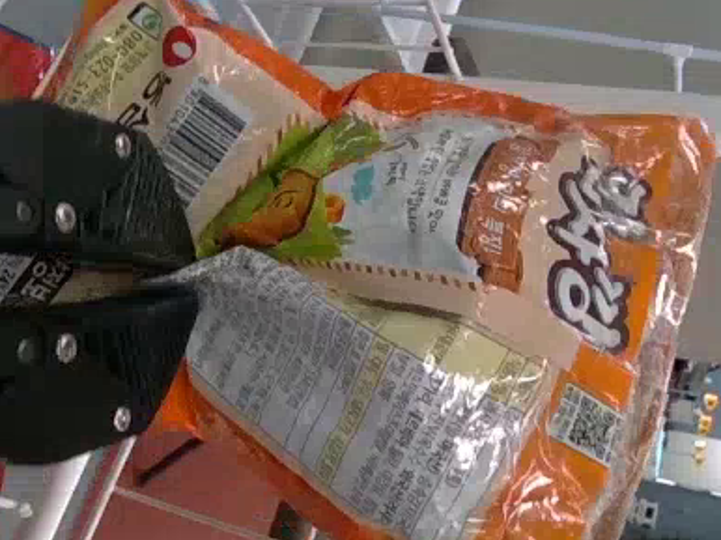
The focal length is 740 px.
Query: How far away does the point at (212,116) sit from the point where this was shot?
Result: 187 millimetres.
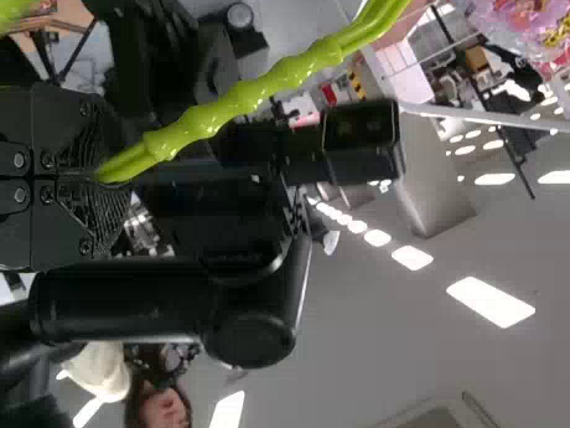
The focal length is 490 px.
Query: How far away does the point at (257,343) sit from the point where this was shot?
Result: 375 millimetres.
